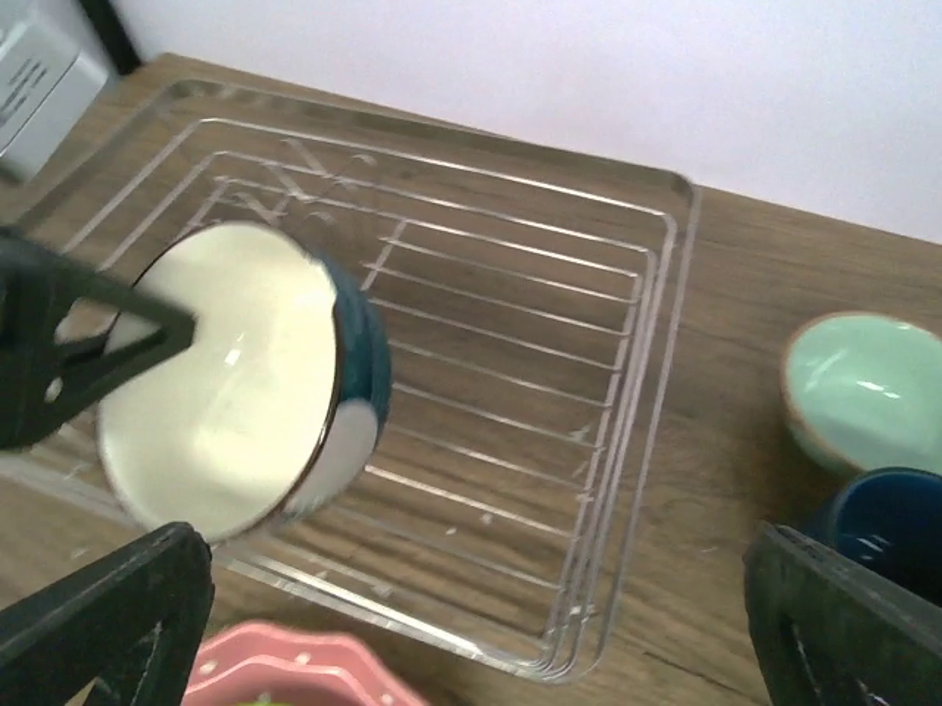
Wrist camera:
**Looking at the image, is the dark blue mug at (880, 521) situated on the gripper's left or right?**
Hmm, right.

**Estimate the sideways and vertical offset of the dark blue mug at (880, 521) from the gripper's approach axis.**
To center the dark blue mug at (880, 521) on the tool axis, the gripper moves 22.5 cm to the right and 14.6 cm down.

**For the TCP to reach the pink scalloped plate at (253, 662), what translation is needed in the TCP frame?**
Estimate: 10.8 cm to the left, 18.3 cm down and 11.4 cm forward.

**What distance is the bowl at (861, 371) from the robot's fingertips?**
About 37.7 cm straight-line.

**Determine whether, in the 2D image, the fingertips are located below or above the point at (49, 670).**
The fingertips appear above the point at (49, 670) in the 2D image.

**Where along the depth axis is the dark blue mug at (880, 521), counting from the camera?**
The camera is 31.5 cm from the dark blue mug at (880, 521).

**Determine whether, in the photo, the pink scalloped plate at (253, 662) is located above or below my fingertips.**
In the photo, the pink scalloped plate at (253, 662) is below the fingertips.

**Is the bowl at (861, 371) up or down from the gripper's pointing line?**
In the gripper frame, pointing straight at the bowl at (861, 371) requires the gripper to move down.

